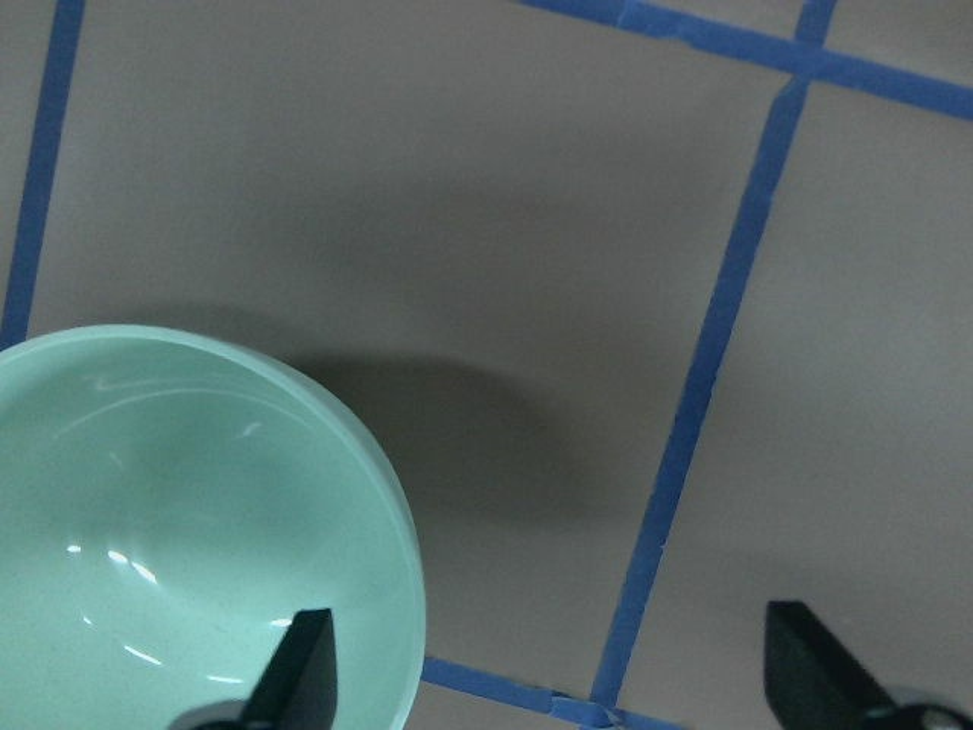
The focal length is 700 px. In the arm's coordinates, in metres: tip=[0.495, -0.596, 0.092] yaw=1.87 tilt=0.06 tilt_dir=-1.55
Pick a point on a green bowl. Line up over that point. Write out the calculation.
Green bowl: at (193, 495)
Where the gripper would land: (543, 509)
Offset right in the picture ≈ -0.121 m
Offset up in the picture ≈ 0.007 m
Picture right, in the arm's axes = (cos(yaw), sin(yaw)) = (cos(1.87), sin(1.87)) = (-0.295, 0.956)
Picture up, in the arm's axes = (-sin(yaw), cos(yaw)) = (-0.956, -0.295)
Move = offset right × picture right + offset up × picture up = -0.121 × (-0.295, 0.956) + 0.007 × (-0.956, -0.295) = (0.029, -0.118) m
Target = tip + move = (0.495, -0.596) + (0.029, -0.118) = (0.524, -0.714) m
Distance to move = √(0.029² + (-0.118)²) = 0.122 m
Lined up to begin with (within 0.02 m)? 0.122 ≥ 0.02, so no
